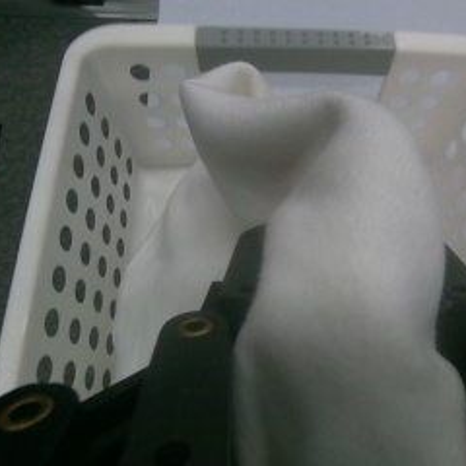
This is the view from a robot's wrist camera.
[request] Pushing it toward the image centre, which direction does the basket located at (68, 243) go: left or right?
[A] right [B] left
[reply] A
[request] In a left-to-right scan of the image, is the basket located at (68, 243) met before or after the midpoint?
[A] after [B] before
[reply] B
